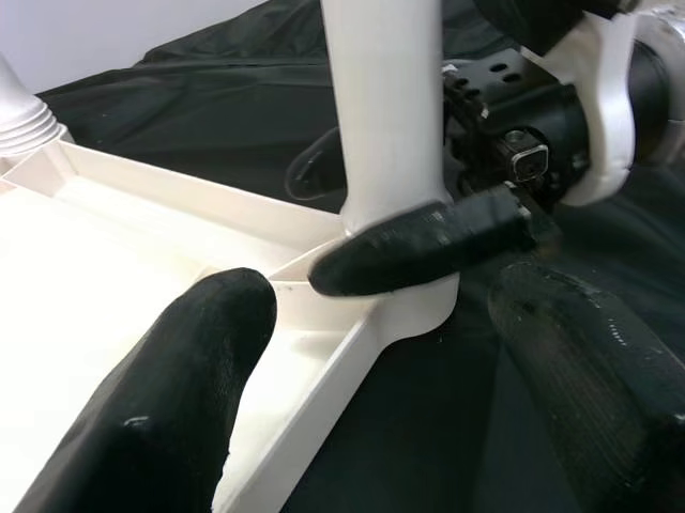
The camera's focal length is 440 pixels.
Prompt: How far back from the lens is point (533, 181)? No need to be exact.
Response: Around 14 cm

Prompt: what depth is point (339, 246) at
No need to be exact.
Response: Around 15 cm

Prompt: Can you see whether point (544, 70) or point (490, 430) is farther from the camera?
Response: Point (490, 430)

Prompt: what is the distance from camera to point (413, 144) minus the distance to point (256, 341)
No need to be exact.
Response: Around 5 cm

Prompt: is the camera less than 4 cm away from point (225, 355)
Response: No

Prompt: how far is it point (490, 430) to point (339, 246)
No need to be exact.
Response: Around 9 cm

